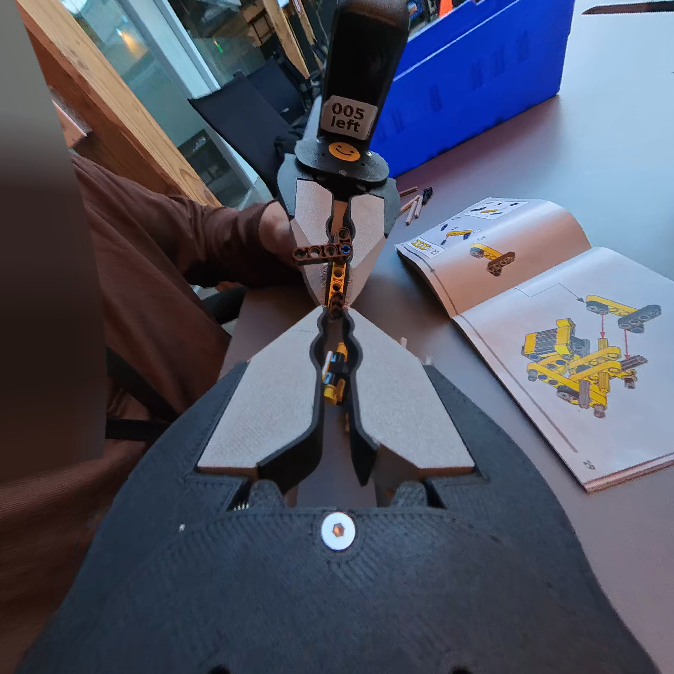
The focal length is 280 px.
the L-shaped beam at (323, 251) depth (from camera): 147 millimetres
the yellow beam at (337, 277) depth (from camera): 158 millimetres
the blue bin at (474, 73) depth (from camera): 314 millimetres
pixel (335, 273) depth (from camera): 157 millimetres
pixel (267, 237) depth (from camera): 305 millimetres
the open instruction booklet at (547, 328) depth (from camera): 168 millimetres
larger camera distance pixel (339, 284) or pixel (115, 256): Pixel (115, 256)
